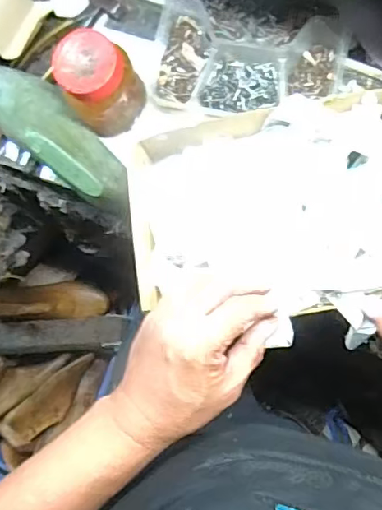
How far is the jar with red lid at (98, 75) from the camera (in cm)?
57.6
